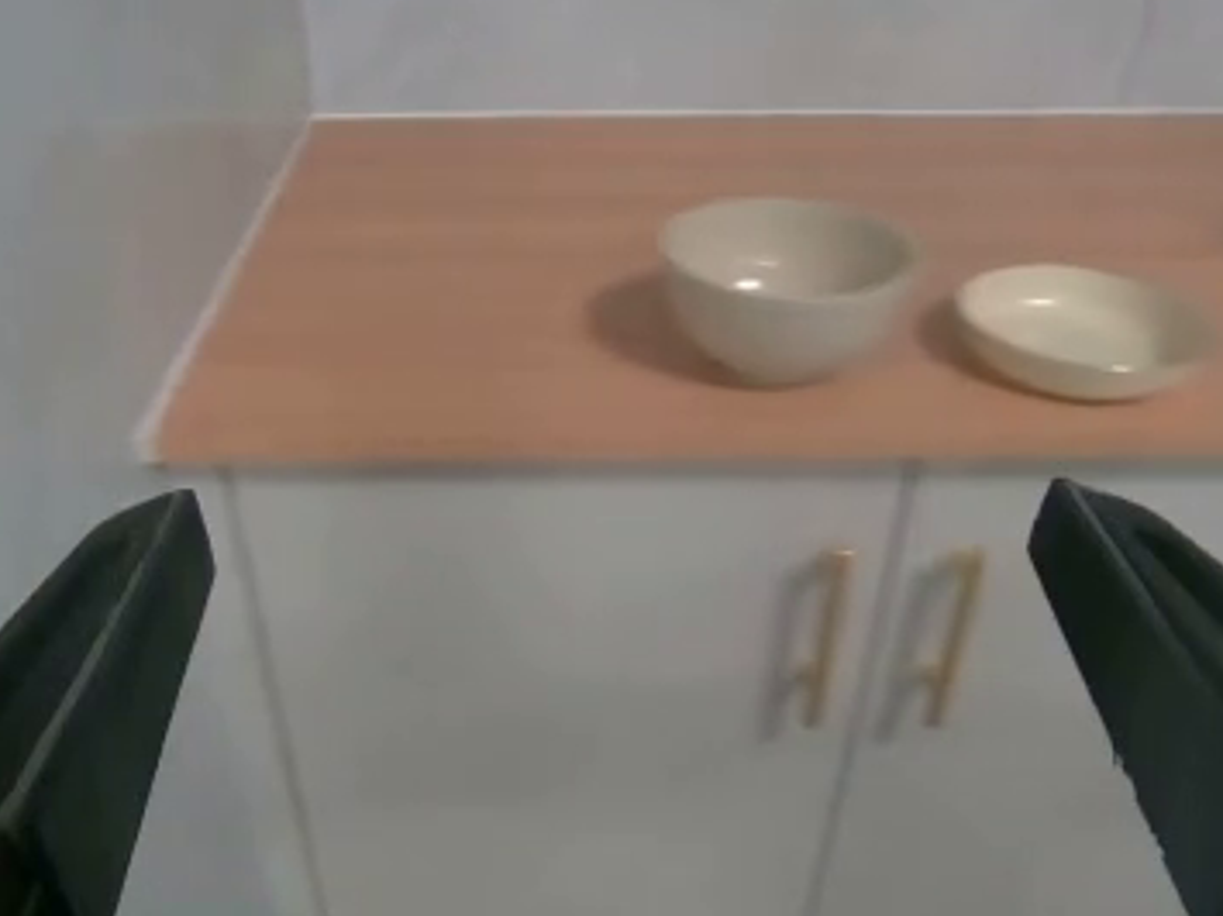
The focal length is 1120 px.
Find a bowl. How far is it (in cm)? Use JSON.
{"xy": [790, 270], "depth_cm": 68.1}
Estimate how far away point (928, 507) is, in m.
0.644
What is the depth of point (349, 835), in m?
0.819
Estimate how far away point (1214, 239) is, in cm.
82.4
